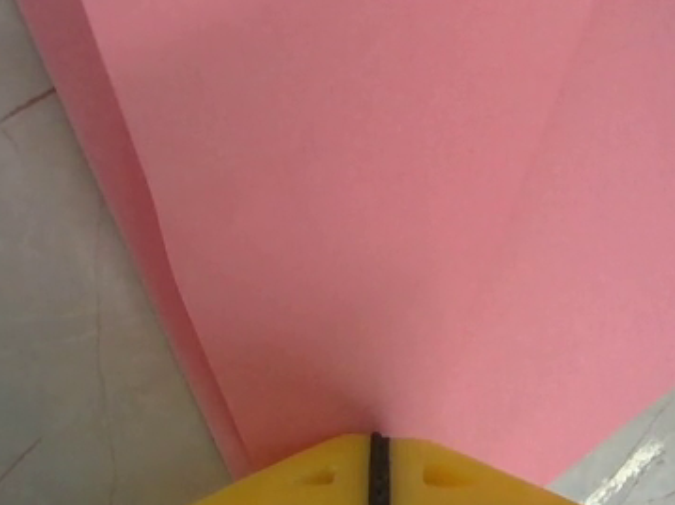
Query: Camera distance of pixel (198, 188)?
Options: 7 inches | 3 inches
Result: 3 inches
Query: Guess how far pixel (138, 40) is from the lens.
Options: 3 inches | 6 inches | 2 inches | 1 inch
Result: 3 inches
Query: What's the depth of pixel (89, 252) in this frame? Answer in inches. Roughly is fine.
Result: 3 inches.
Query: What's the depth of pixel (469, 428) in this frame?
Options: 4 inches | 6 inches
Result: 4 inches
Query: How far into the scene is pixel (196, 410), counting from the camera?
Options: 2 inches | 1 inch | 3 inches | 7 inches
Result: 3 inches
